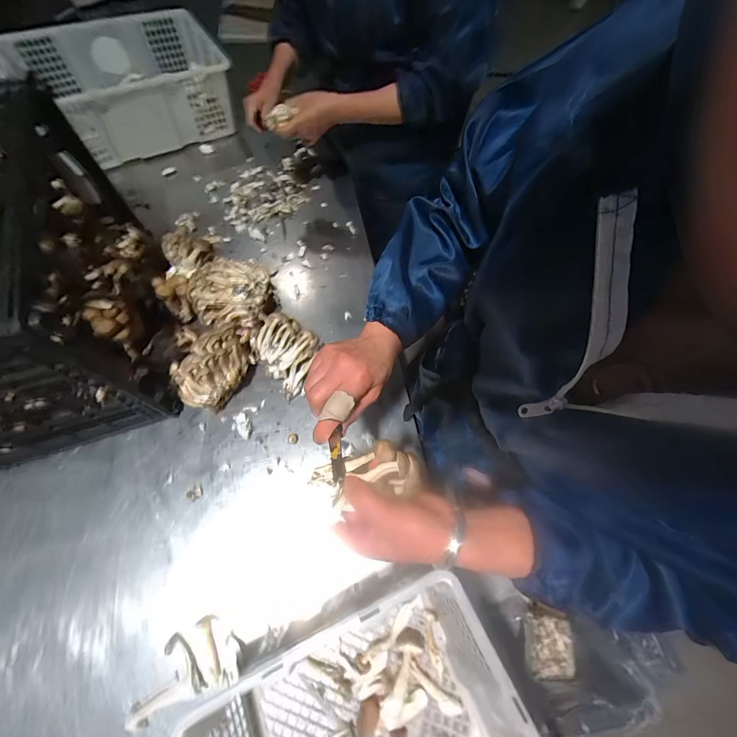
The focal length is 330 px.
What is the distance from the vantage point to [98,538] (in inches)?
22.43

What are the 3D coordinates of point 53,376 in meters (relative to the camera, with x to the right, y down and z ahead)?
(-0.402, 0.010, 0.426)

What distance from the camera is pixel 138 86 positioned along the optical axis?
0.819 m

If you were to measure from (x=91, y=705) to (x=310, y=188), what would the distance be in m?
1.097

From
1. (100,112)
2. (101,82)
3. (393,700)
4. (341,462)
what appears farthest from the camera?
(101,82)

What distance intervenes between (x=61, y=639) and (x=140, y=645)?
0.413ft

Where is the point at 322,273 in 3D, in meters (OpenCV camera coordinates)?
(-0.108, -0.225, 0.791)

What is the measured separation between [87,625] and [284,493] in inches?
13.94

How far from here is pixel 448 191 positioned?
40.7 cm

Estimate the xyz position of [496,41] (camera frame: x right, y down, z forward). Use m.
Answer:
(0.255, -0.652, 0.664)

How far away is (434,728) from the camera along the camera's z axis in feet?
1.587

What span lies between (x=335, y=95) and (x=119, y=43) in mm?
906

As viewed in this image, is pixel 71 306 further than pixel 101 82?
No

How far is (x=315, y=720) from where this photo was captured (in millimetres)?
479

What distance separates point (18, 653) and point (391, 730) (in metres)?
0.575

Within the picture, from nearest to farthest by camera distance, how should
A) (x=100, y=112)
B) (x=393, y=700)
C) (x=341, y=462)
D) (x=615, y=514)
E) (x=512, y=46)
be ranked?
(x=615, y=514), (x=341, y=462), (x=393, y=700), (x=512, y=46), (x=100, y=112)

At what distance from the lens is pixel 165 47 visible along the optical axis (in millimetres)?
1067

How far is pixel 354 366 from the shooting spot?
342mm

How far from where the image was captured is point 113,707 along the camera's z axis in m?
0.493

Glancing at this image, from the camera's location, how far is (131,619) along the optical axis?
53.5 cm

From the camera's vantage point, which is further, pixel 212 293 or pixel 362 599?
pixel 212 293

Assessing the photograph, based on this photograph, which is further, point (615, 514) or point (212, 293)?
point (212, 293)

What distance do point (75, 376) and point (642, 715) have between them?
3.995ft
